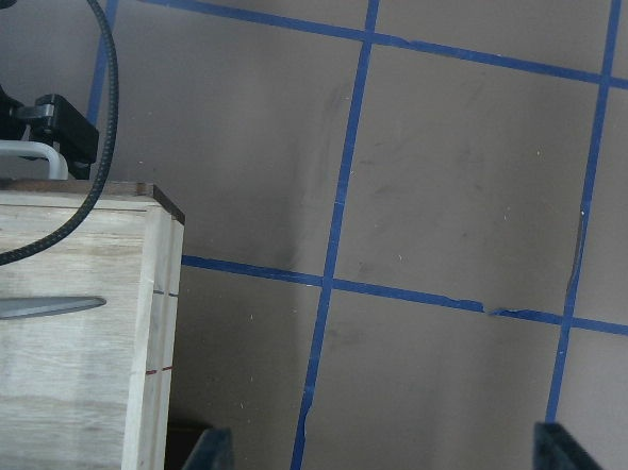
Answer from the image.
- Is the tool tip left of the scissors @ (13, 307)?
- no
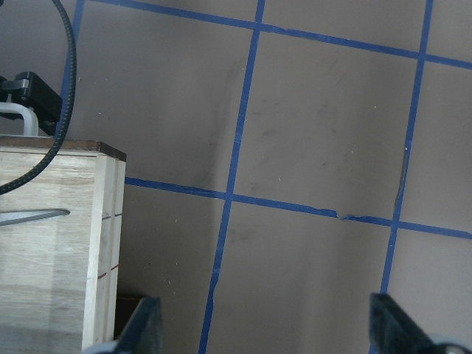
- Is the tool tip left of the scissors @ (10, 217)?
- no
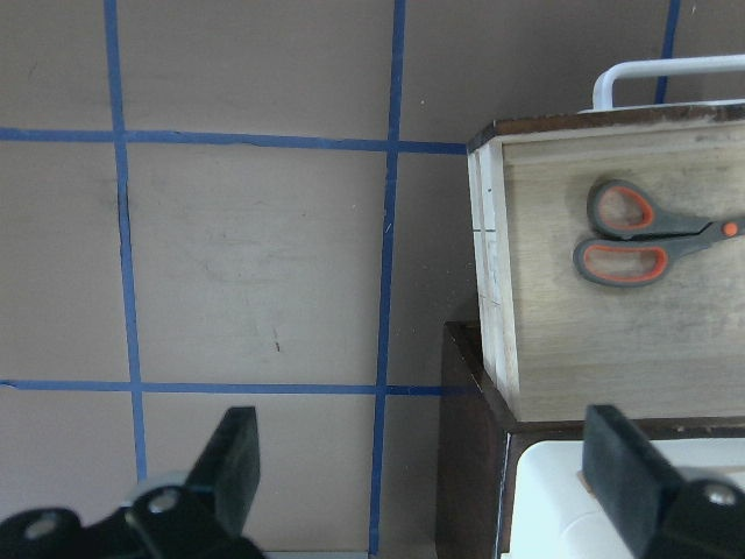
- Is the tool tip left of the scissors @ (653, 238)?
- yes
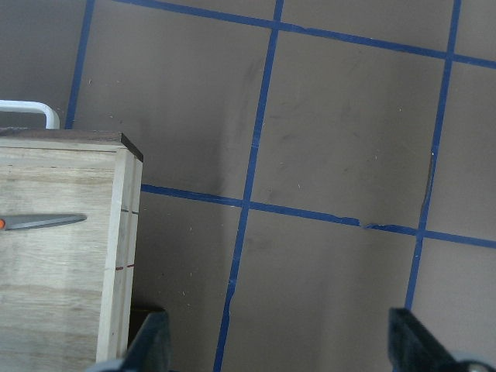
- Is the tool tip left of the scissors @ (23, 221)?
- no
